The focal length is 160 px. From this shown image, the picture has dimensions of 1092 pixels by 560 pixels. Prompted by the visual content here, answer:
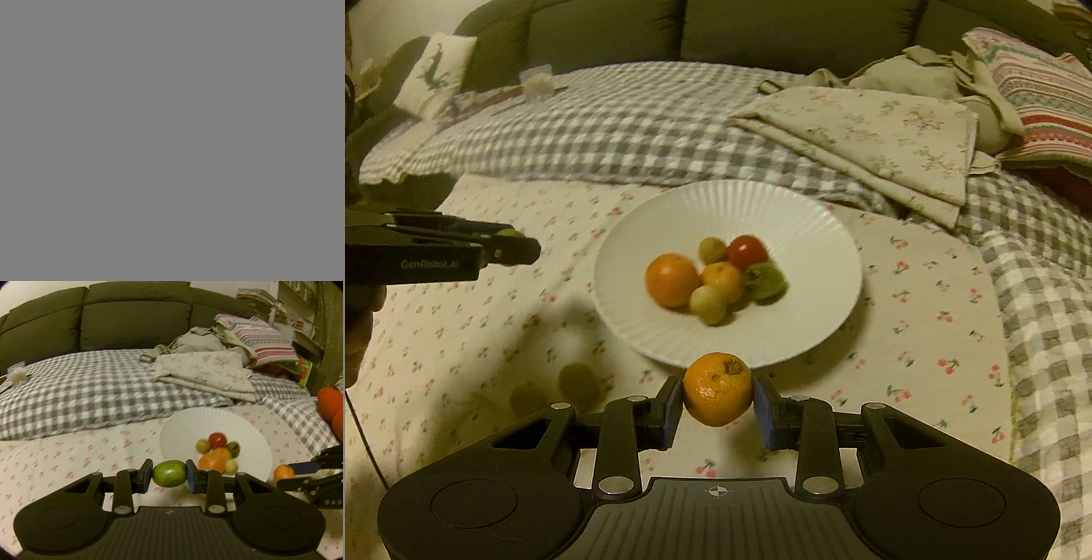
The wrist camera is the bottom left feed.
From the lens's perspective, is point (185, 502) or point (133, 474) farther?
point (185, 502)

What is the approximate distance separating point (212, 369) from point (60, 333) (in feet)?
2.436

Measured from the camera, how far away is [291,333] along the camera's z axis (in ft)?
2.909

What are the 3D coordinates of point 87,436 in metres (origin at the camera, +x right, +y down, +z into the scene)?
(-0.170, 0.023, 0.298)

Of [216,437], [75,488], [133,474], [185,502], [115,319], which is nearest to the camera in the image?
[75,488]

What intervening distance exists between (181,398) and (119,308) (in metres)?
0.627

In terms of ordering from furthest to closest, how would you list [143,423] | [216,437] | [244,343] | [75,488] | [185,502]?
[244,343]
[143,423]
[216,437]
[185,502]
[75,488]

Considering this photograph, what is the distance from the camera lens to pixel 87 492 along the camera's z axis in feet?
0.225

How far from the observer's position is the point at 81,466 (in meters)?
0.244

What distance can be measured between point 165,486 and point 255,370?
63.3 cm

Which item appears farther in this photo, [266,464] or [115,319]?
[115,319]

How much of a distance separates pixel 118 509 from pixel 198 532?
0.035 meters

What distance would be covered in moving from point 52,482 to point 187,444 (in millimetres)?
257

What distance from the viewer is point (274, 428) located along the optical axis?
1.117 ft

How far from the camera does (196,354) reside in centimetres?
52.1

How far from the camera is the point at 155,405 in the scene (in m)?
0.353

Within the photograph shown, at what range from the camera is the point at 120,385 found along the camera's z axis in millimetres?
363

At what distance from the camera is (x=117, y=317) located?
2.038 feet

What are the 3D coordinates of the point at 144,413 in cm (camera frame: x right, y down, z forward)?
(-5.5, -2.5, 34.2)

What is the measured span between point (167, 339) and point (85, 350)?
41.8 cm

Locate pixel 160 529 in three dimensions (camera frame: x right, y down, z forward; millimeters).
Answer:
(-3, 37, 48)

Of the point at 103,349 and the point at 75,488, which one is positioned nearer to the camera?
the point at 75,488

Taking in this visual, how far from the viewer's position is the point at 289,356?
487mm
